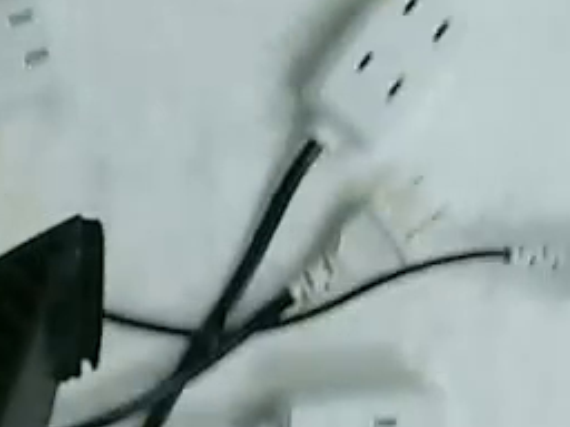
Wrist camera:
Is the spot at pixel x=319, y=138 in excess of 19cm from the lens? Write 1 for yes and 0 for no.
1
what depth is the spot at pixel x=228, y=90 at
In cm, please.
It's about 32.3cm away.
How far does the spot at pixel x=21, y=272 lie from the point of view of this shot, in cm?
I'd say 11.4cm.
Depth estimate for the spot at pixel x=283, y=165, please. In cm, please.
Around 32.6cm.
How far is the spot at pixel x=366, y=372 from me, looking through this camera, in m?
Somewhere near 0.332m.
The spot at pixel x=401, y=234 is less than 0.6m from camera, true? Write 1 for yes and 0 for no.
1
